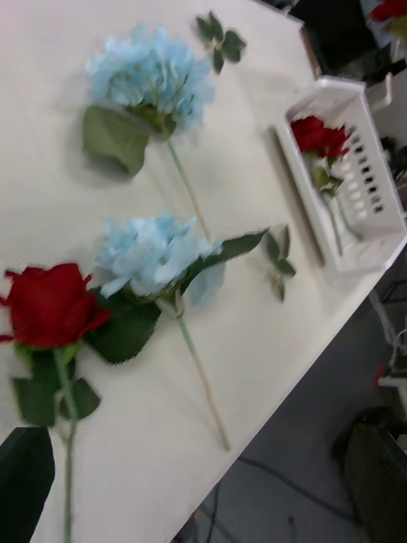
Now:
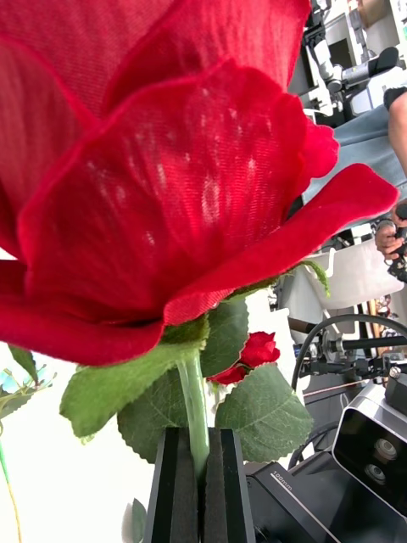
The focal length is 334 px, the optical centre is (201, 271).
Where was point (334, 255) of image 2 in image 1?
[390, 83]
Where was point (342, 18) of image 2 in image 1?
out of view
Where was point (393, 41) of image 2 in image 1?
out of view
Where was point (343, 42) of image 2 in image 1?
out of view
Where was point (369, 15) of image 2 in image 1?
out of view
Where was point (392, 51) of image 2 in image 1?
out of view
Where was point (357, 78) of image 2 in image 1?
out of view
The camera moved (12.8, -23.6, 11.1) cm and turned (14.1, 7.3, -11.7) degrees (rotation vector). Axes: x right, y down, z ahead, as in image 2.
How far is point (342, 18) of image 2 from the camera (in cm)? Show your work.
Same point in image 1: out of view, so can't triangulate
Depth by eye ≈ 468.7 cm
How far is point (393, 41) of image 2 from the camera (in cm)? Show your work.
Same point in image 1: out of view, so can't triangulate
Depth by eye ≈ 454.4 cm
